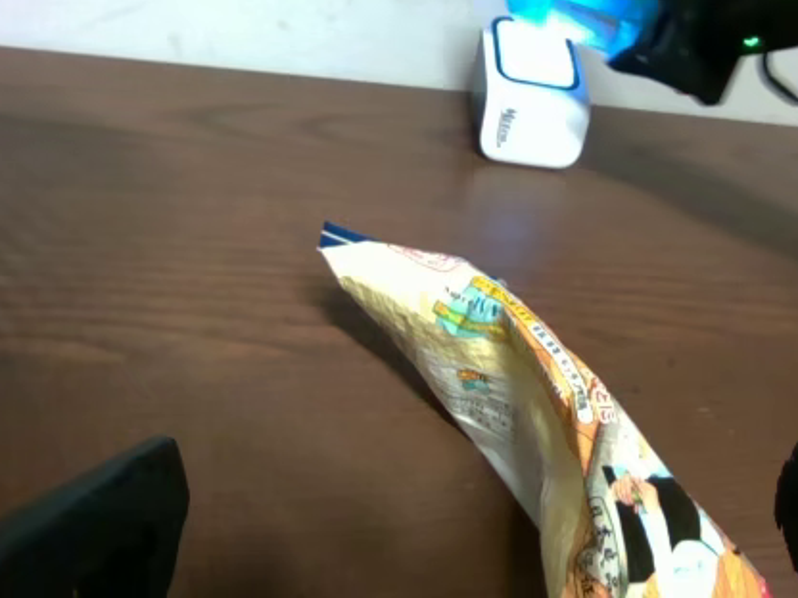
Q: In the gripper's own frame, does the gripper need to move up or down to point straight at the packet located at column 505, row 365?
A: down
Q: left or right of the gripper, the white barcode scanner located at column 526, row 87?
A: right
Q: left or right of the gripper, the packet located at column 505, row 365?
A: right
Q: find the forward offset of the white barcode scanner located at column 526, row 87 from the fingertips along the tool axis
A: about 43.1 cm
